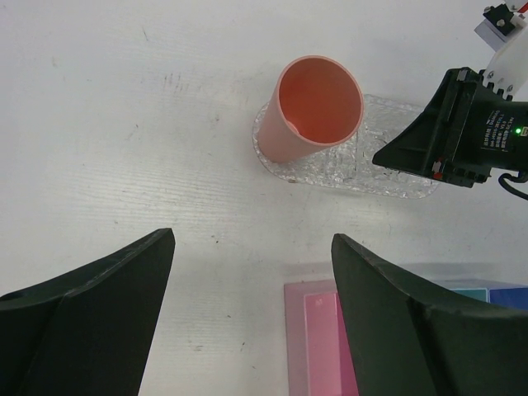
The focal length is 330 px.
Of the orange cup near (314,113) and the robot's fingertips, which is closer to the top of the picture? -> the orange cup near (314,113)
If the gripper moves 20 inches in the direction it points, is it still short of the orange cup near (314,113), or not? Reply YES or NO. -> NO
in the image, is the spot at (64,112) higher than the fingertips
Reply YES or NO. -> YES
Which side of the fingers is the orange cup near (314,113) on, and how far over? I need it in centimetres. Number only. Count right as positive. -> 6.3
